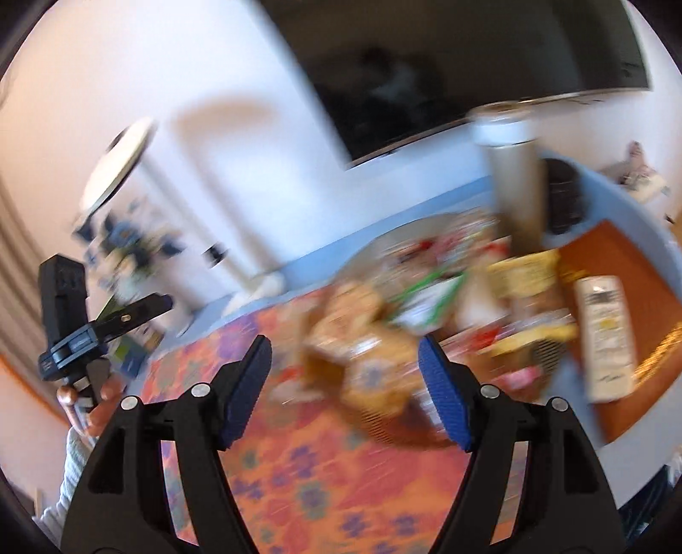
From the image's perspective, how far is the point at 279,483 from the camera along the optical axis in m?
0.233

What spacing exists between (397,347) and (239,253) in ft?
1.508

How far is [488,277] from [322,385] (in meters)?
0.209

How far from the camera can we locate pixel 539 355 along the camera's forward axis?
158mm

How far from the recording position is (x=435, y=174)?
474 millimetres

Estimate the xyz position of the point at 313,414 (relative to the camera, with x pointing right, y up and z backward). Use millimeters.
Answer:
(-32, -174, -291)

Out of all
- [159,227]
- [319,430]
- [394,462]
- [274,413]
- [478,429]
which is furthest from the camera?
[159,227]

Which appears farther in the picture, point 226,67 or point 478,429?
point 226,67

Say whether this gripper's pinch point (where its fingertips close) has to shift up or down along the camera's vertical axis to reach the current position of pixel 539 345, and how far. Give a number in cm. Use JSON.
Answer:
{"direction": "down", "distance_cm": 2.2}

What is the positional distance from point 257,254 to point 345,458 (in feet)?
1.501

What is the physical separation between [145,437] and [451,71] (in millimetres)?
456

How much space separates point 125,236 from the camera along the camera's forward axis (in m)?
0.470

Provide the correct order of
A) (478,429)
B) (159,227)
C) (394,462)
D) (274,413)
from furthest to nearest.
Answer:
1. (159,227)
2. (274,413)
3. (394,462)
4. (478,429)

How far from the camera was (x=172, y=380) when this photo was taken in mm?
470

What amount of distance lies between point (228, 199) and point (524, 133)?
0.504 meters

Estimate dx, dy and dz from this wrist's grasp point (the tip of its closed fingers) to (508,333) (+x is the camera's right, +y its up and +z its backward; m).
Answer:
(0.131, -0.011, -0.044)

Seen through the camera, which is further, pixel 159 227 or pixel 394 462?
pixel 159 227

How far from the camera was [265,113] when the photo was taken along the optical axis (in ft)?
1.276

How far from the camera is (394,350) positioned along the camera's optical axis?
0.217 meters

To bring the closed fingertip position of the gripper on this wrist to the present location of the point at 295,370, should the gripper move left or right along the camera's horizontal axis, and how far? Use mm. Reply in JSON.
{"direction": "left", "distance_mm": 51}

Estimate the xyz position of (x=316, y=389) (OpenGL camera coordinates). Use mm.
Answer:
(-26, -133, -282)

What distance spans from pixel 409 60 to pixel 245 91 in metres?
0.274

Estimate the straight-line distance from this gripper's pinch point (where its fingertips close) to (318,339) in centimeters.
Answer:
14.2

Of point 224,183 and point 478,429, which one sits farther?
point 224,183

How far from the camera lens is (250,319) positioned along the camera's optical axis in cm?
45.9

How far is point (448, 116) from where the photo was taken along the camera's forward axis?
31.7 cm

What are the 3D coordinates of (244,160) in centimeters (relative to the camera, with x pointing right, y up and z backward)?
(-17.7, 20.8, -44.2)
